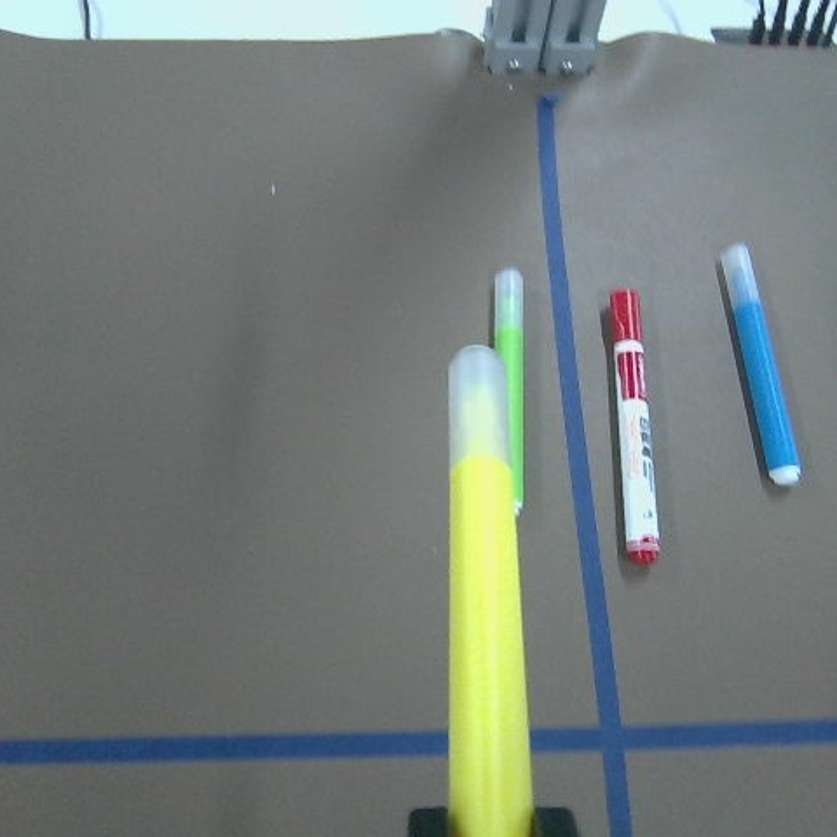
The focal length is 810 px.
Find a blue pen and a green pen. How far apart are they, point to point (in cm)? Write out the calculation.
Blue pen: at (776, 435), depth: about 41.4 cm
Green pen: at (510, 283), depth: about 44.1 cm
Offset across the image: about 15.7 cm
Depth offset = 44.1 - 41.4 = 2.7 cm
Total distance = sqrt(offset across the image^2 + depth offset^2) = sqrt(15.7^2 + 2.7^2) = 15.9 cm
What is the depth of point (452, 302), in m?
0.447
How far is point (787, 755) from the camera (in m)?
0.369
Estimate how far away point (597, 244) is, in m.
0.464
